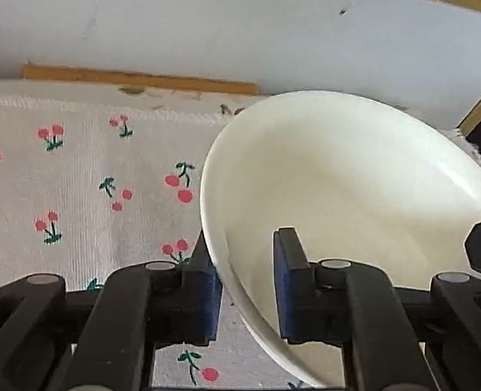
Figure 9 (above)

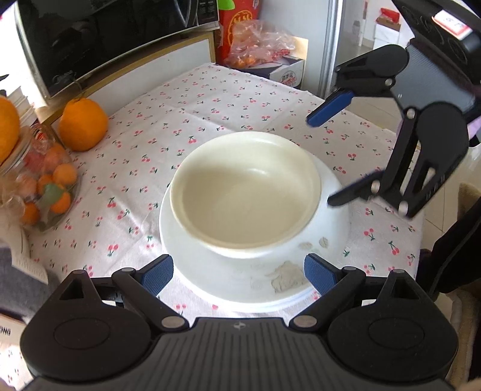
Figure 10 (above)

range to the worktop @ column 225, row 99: 391 millimeters
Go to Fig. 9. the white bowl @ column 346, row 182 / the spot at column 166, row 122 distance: 83 millimeters
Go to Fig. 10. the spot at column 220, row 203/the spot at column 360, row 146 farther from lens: the spot at column 360, row 146
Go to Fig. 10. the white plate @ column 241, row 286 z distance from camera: 170 millimeters
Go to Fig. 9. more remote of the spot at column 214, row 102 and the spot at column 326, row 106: the spot at column 214, row 102
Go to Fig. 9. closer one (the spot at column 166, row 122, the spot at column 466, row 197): the spot at column 466, row 197
